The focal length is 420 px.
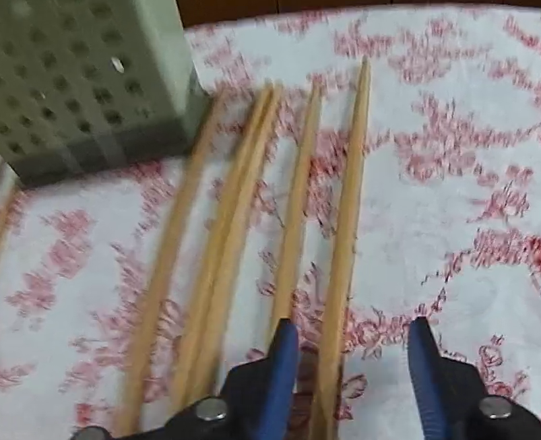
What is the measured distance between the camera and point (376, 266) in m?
0.151

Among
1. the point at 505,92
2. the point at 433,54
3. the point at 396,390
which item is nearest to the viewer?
the point at 396,390

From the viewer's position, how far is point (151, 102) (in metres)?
0.191

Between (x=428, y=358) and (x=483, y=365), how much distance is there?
44 millimetres

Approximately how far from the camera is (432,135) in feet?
0.623

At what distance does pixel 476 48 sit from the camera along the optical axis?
0.237 metres

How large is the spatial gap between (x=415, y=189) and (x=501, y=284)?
5.7 cm

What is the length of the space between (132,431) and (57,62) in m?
0.159

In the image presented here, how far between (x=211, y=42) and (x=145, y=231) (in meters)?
0.174

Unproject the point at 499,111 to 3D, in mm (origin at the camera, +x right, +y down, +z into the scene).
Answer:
(121, -60, 193)

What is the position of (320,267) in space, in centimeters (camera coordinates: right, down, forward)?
(1.9, 1.8, 15.6)

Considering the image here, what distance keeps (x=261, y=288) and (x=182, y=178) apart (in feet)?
0.255

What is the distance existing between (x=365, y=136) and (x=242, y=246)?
0.272 ft

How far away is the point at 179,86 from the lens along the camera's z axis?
19.8cm

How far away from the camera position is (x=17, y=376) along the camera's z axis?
0.152 meters

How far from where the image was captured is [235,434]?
76mm

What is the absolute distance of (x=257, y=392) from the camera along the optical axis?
0.286ft

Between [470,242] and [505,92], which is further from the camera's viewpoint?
[505,92]

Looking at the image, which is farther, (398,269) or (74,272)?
(74,272)

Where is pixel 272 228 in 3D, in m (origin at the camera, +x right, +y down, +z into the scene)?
(0.001, 0.003, 0.173)

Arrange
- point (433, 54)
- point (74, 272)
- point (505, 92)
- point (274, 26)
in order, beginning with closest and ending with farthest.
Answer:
point (74, 272) → point (505, 92) → point (433, 54) → point (274, 26)

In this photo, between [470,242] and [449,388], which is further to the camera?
[470,242]

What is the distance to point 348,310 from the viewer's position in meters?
0.142
